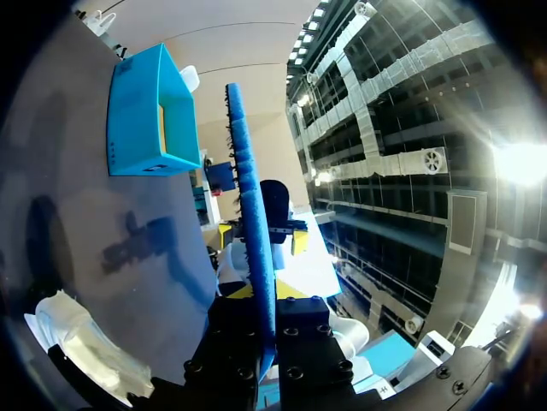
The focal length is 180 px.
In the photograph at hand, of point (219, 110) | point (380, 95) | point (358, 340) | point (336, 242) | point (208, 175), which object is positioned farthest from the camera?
point (336, 242)

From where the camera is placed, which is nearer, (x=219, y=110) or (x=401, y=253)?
(x=219, y=110)

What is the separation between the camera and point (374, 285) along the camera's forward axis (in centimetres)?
470.1

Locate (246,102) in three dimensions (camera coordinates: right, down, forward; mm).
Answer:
(-364, -1553, 2274)

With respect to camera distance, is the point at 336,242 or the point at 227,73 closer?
the point at 227,73

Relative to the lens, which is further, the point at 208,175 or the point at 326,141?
the point at 326,141

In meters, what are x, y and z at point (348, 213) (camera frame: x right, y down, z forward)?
(2.589, 0.129, 5.744)

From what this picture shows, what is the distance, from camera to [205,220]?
175.8cm

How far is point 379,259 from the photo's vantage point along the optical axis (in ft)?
15.139

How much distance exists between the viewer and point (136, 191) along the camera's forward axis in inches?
14.59

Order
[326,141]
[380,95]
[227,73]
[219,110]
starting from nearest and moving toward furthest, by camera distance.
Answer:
[227,73] < [219,110] < [380,95] < [326,141]

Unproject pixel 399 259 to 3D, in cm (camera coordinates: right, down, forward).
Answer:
(344.3, 132.4, 385.7)

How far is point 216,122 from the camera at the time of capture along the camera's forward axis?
2408 mm

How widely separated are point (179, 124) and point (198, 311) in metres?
0.735

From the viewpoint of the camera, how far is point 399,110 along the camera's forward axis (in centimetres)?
293.4

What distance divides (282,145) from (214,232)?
1.520 metres

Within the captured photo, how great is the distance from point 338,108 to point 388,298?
594.4 cm

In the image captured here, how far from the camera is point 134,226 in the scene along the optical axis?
340 mm

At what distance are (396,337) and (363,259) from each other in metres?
3.756

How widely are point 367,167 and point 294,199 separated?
3.135 metres

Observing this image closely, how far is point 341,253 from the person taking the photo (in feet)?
20.380

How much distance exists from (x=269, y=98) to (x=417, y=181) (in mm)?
3640

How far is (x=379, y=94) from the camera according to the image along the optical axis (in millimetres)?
3005
